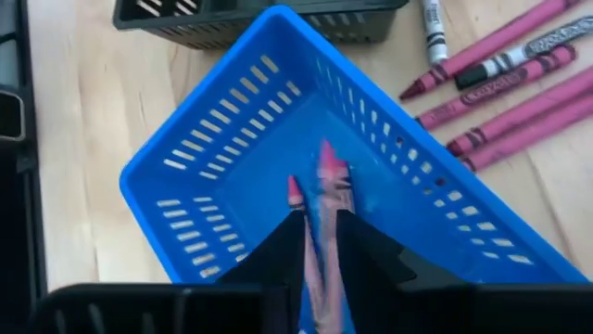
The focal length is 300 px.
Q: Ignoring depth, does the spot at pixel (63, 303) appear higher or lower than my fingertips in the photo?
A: Lower
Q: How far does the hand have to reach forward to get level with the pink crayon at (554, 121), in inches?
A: 1.2 in
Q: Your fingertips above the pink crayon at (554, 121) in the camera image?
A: No
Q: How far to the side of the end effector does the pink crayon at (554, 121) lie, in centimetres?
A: Right 10.0 cm
